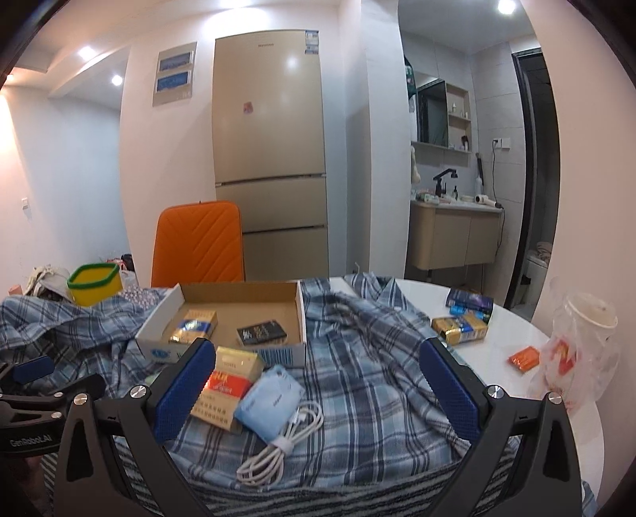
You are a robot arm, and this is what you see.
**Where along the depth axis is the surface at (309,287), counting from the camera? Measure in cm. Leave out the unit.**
51.6

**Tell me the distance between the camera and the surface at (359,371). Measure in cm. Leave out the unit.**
27.6

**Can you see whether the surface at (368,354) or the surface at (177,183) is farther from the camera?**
surface at (177,183)

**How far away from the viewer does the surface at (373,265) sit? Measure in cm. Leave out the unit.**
135.5

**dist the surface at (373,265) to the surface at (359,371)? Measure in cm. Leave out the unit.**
112.0

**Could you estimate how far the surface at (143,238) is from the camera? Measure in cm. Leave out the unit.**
147.1

